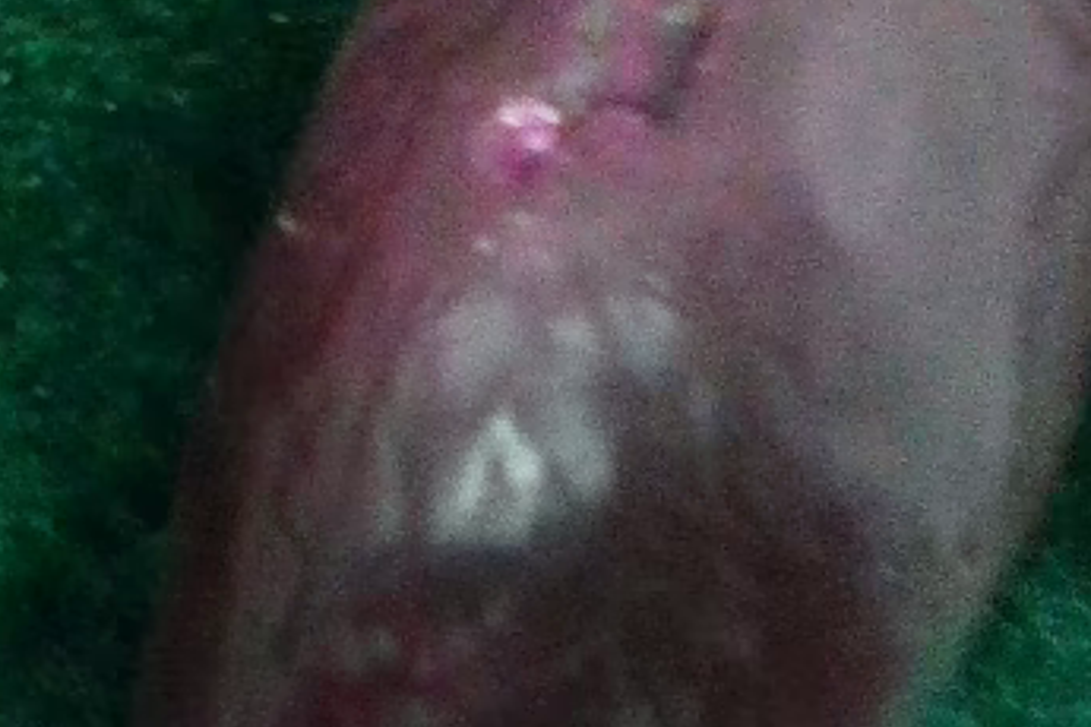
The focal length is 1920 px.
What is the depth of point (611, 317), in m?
0.09
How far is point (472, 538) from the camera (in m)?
0.10
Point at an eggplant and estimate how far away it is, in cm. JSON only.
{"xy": [615, 627], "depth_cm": 9.5}
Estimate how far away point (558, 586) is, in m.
0.10
